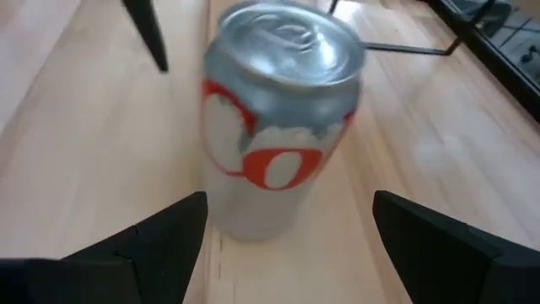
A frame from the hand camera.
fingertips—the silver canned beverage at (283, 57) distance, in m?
About 0.054 m from the silver canned beverage at (283, 57).
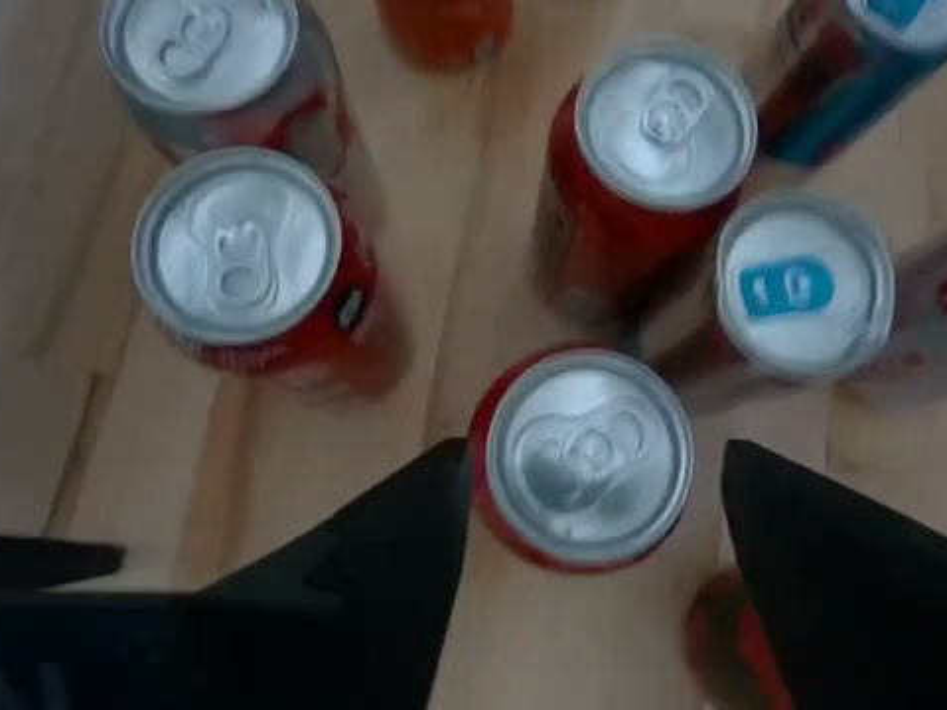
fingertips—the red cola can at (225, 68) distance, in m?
About 0.158 m from the red cola can at (225, 68).
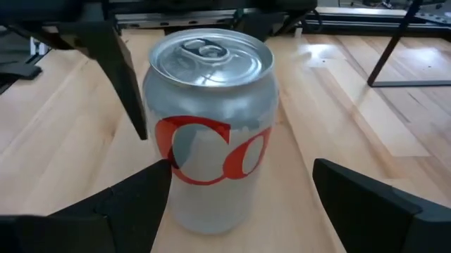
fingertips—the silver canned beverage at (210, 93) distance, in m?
About 0.041 m from the silver canned beverage at (210, 93).
